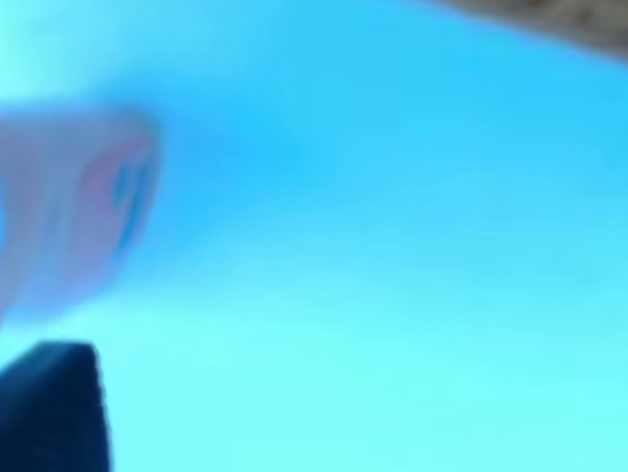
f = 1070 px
gripper axis vs the bottle at pixel (36,195): inside 0.04 m? Yes or no?

No

Give the depth of the bottle at pixel (36,195) relative to the camera.

0.220 m

